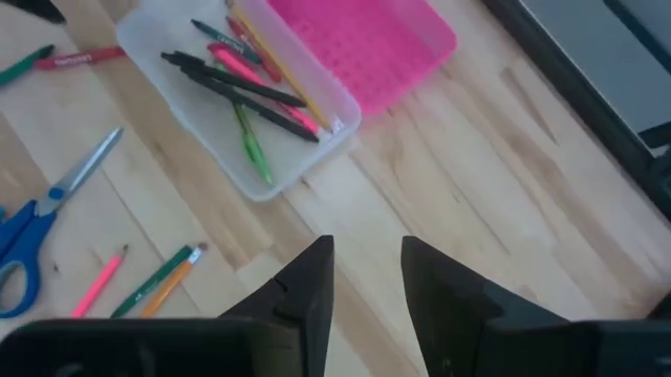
Operator: Estimate the distance between the fingertips and the red crayon @ 89,57. [mm]
Robot: 369
Operator: Which of the pink pencil @ 110,268 and the green pen @ 22,67 is closer to the fingertips of the robot arm?
Robot: pink pencil
Operator: Measure the sideways offset of the orange pencil @ 182,270 from the jaws. [mm]
Robot: 150 left
Operator: In the end effector's frame, where vertically is the orange pencil @ 182,270 compared with the gripper's line of pointing? [mm]
Robot: 118 down
